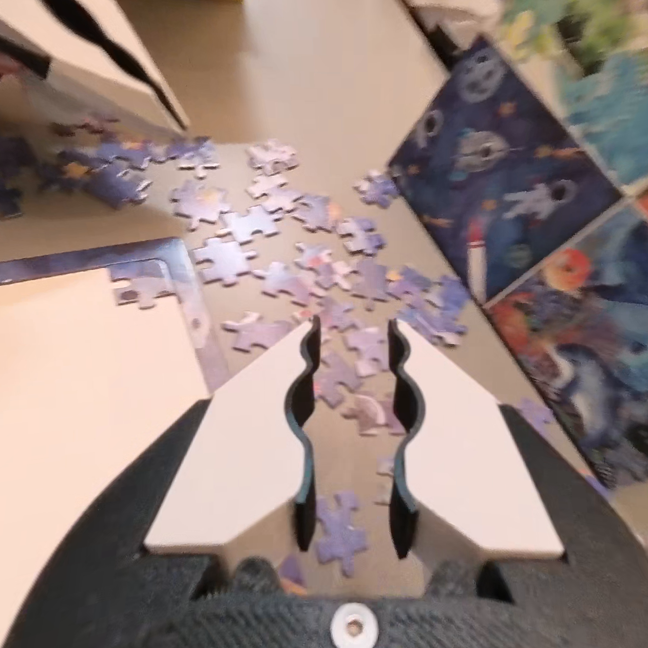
**Question:** how far apart the point at (352, 499) and the point at (383, 359)
I need it in mm.
**Answer:** 90 mm

**Question:** From the camera's point of view, how much farther is the point at (532, 15) than the point at (162, 569) in mm?
**Answer:** 187 mm

**Question:** Camera-to-point at (352, 499) range in mm?
**Answer:** 210 mm

**Question:** I wonder if the point at (327, 215) is further away from the camera than the point at (24, 350). Answer yes or no.
**Answer:** yes

